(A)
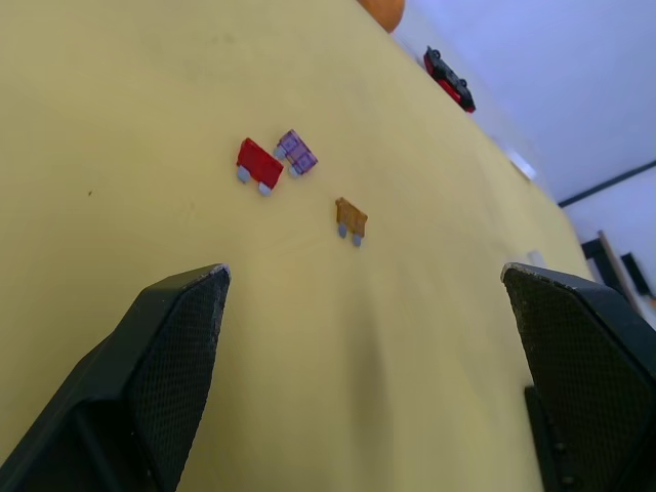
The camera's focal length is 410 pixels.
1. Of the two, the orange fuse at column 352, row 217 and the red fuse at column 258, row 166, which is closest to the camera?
the red fuse
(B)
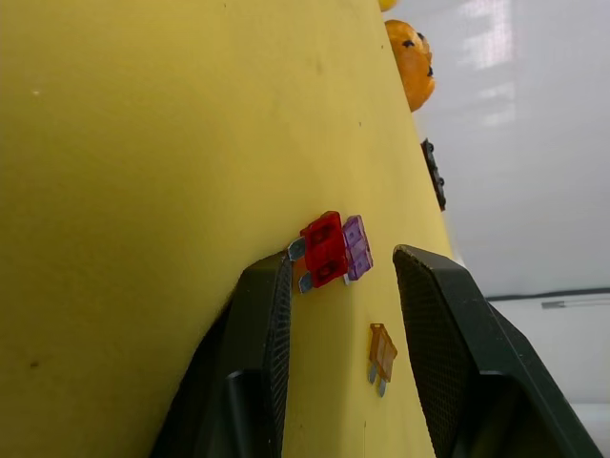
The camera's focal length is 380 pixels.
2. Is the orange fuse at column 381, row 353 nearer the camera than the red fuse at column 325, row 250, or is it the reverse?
the red fuse
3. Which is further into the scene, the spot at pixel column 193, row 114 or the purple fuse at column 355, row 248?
the purple fuse at column 355, row 248
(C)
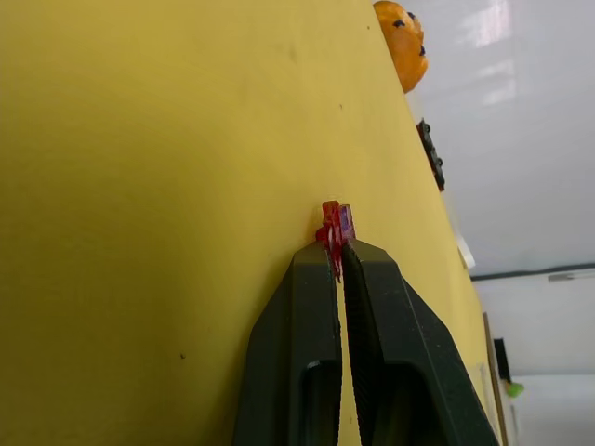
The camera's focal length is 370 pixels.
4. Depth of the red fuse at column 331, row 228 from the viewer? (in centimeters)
10.7 cm
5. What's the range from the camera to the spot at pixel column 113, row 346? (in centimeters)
6.0 cm
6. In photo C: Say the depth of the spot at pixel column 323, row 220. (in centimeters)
11.4 cm
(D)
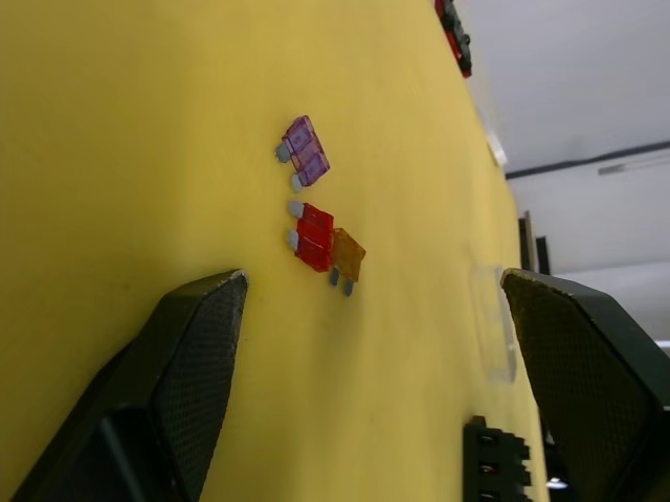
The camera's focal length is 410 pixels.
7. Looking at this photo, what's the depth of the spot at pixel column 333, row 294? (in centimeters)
13.6 cm
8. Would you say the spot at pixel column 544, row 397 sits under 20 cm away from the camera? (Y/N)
Y
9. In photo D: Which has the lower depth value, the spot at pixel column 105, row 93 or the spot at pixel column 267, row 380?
the spot at pixel column 105, row 93
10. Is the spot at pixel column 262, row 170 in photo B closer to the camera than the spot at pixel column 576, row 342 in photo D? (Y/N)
N
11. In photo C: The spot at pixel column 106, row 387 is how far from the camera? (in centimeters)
5.8 cm
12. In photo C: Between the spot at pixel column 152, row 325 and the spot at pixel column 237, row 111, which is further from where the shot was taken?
the spot at pixel column 237, row 111
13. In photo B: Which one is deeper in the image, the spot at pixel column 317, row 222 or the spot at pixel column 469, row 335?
the spot at pixel column 317, row 222
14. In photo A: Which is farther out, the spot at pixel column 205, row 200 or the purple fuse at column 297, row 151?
the purple fuse at column 297, row 151
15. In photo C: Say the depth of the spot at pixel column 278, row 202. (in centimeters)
10.4 cm
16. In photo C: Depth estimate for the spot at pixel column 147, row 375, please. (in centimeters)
6.2 cm
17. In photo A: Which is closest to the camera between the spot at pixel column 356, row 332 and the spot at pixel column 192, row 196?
the spot at pixel column 192, row 196
